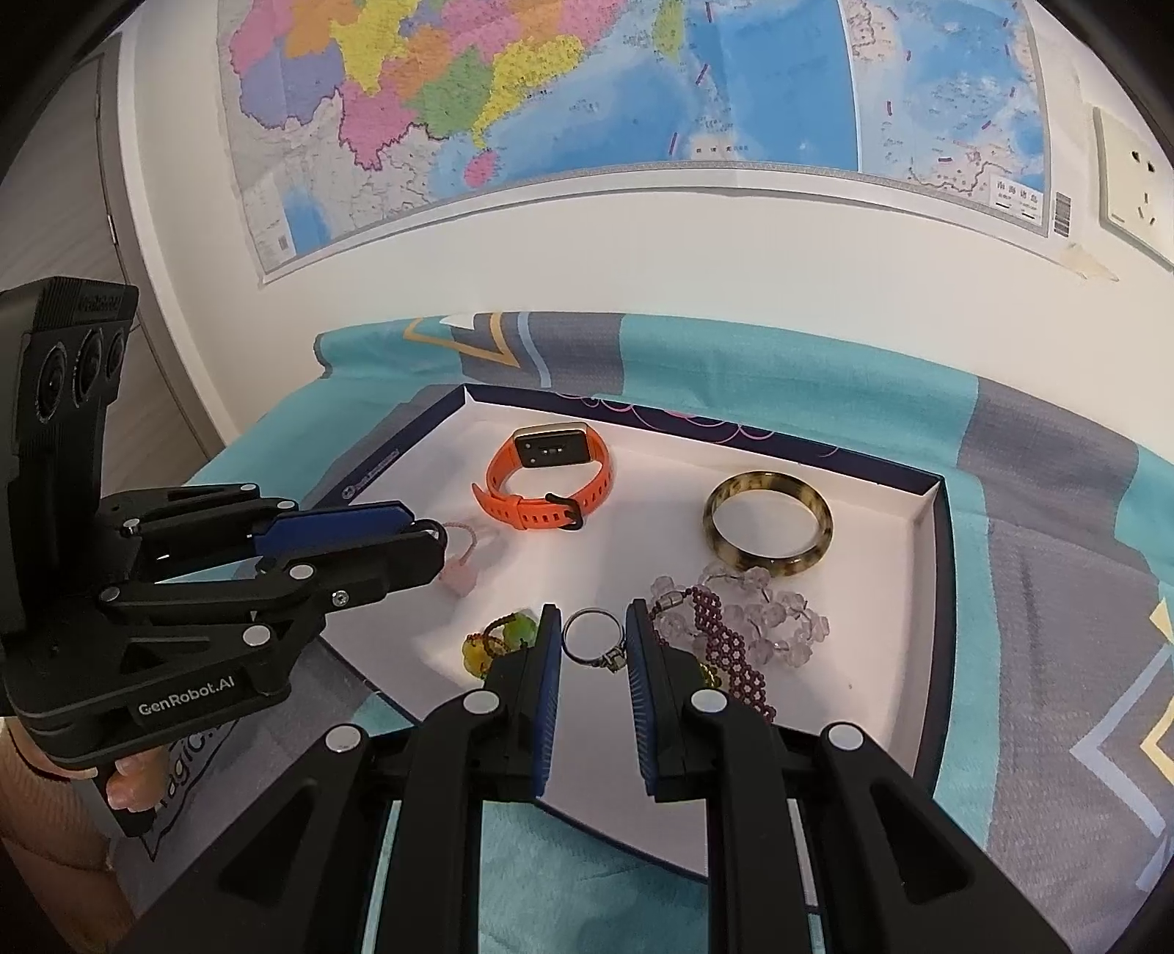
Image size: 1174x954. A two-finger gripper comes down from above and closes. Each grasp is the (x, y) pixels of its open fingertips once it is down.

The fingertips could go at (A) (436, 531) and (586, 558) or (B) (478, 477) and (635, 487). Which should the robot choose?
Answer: B

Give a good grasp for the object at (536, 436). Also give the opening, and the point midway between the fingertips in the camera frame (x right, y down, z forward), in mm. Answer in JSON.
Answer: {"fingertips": [[462, 508], [624, 462]], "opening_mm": 90, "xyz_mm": [-25, -12, 236]}

